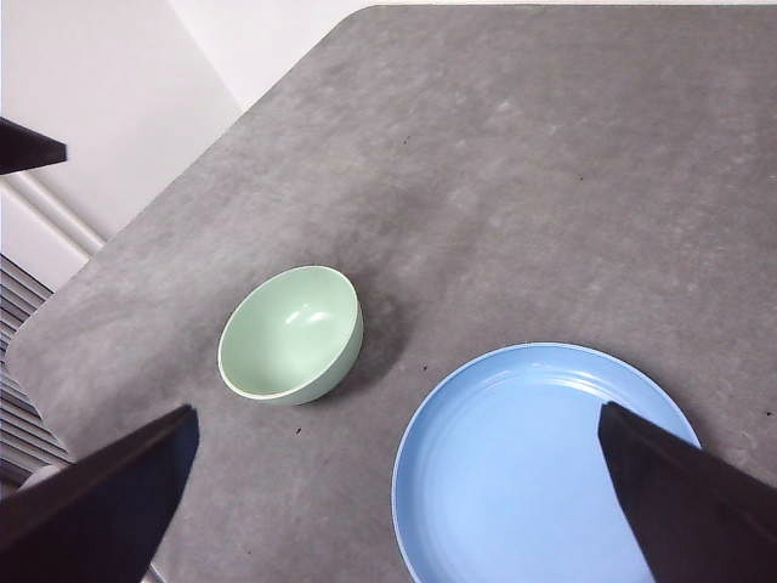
the green bowl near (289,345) lateral offset relative to the gripper ... Left 108 millimetres.
the blue plate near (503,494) offset left or right of the fingertips ... Right 72 millimetres.
Hand cam up/down from the gripper's centerline for the blue plate ... Down.
the green bowl along-axis offset from the jaw tips ... 382 millimetres.
